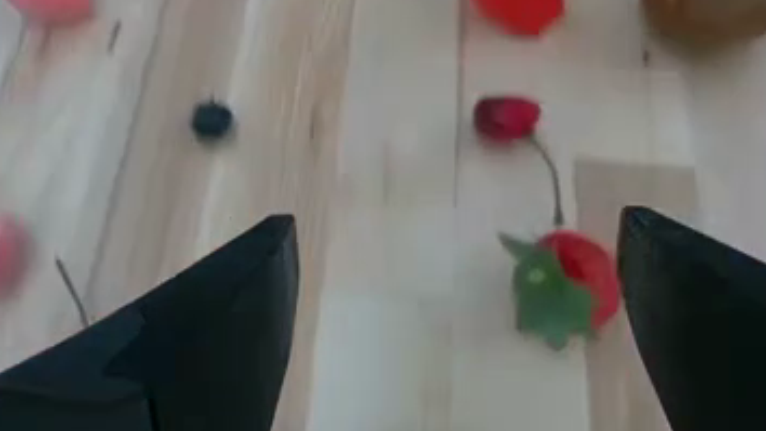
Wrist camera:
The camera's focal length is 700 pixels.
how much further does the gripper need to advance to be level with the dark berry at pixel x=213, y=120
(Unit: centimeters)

14.3 centimeters

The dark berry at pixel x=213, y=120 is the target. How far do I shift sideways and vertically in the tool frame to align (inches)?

3.0 inches left, 1.3 inches down

